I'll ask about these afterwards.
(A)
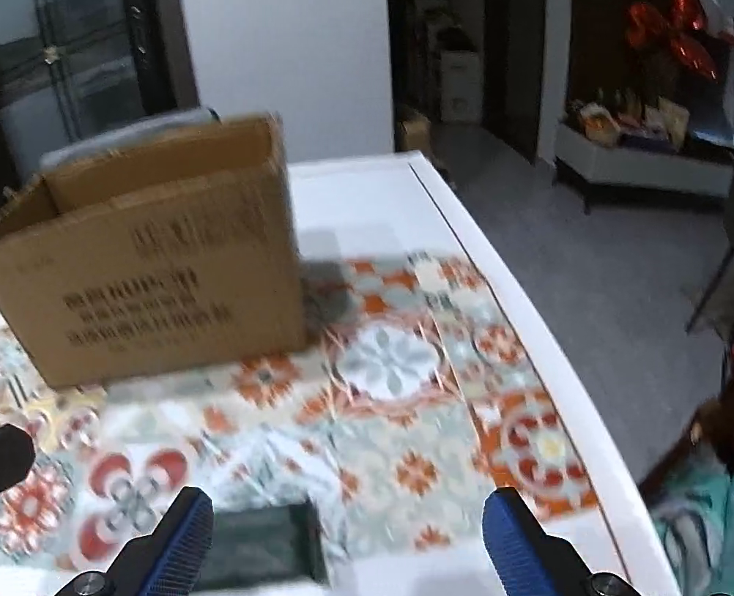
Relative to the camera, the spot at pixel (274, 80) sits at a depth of 1252 millimeters.
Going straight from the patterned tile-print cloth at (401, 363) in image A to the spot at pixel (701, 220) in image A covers 2759 millimeters.
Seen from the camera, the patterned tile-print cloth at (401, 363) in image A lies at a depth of 327 millimeters.
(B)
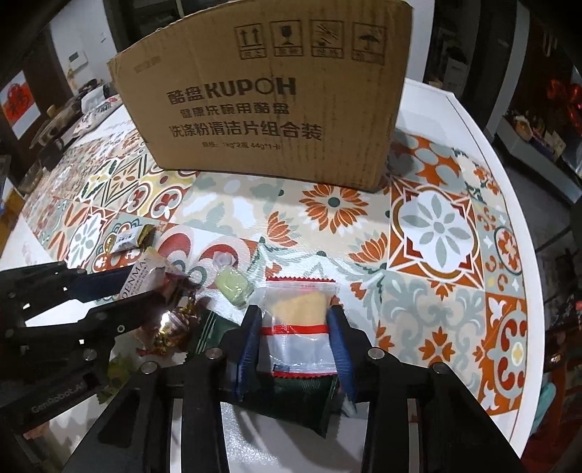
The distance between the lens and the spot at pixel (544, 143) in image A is 2485 millimeters.
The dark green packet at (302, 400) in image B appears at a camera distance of 99 millimeters.
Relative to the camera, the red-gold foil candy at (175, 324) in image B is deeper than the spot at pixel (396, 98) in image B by 20 millimeters.
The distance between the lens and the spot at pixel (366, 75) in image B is 88 millimeters.
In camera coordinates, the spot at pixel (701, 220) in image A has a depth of 2155 millimeters.
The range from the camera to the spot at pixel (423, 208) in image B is 166 millimeters.
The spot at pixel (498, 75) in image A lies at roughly 3003 millimeters from the camera.
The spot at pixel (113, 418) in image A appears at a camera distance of 295 millimeters.
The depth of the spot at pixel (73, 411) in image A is 301 millimeters.
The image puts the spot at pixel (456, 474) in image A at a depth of 251 millimeters.
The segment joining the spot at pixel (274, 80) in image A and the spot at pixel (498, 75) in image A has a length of 2383 millimeters.
